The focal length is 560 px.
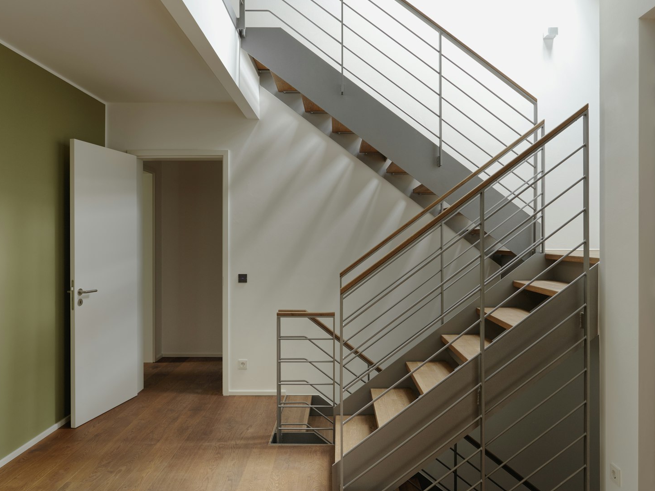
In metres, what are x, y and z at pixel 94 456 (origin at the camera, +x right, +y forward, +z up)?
(-1.47, 3.61, -1.33)

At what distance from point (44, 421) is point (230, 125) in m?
2.73

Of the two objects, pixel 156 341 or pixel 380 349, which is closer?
pixel 380 349

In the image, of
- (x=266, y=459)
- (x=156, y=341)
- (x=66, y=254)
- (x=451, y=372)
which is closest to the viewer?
(x=451, y=372)

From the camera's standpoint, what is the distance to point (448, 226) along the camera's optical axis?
15.6 ft

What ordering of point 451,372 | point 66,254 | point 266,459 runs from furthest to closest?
point 66,254
point 266,459
point 451,372

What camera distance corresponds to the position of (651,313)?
227cm

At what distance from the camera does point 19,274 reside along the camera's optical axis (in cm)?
374

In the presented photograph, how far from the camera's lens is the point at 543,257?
11.3ft

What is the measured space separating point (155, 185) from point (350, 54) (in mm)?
2858

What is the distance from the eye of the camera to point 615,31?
8.11ft

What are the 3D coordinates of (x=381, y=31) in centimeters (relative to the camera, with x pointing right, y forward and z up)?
(46, 466, 179)

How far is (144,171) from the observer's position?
6253 mm

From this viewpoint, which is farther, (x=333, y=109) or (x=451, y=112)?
(x=451, y=112)

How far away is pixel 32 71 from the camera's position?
12.6ft

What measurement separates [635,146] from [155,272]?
17.9 ft

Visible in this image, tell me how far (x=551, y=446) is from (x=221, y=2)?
3.55 meters

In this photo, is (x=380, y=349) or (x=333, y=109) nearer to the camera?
(x=333, y=109)

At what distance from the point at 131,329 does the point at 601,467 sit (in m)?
3.75

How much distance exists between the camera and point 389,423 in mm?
2670

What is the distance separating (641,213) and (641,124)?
366 mm

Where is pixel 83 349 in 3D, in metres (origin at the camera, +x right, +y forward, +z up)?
(-1.79, 4.20, -0.76)

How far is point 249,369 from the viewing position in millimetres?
4973
